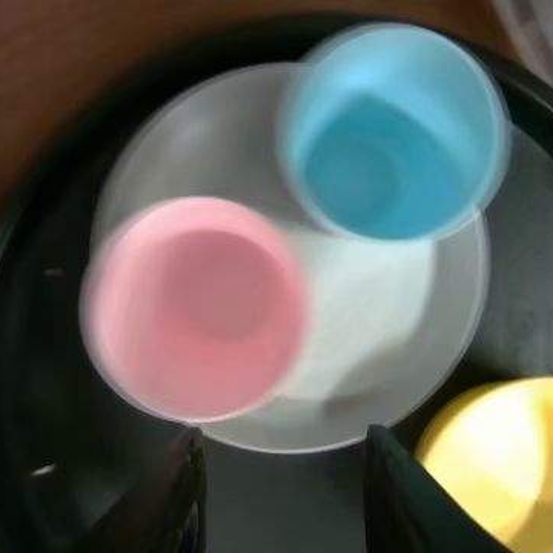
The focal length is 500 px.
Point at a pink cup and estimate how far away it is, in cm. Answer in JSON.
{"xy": [192, 289], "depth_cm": 25.2}
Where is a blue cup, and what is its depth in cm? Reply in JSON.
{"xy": [395, 120], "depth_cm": 22.3}
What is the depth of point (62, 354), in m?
0.26
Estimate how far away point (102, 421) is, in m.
0.26
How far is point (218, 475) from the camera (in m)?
0.26
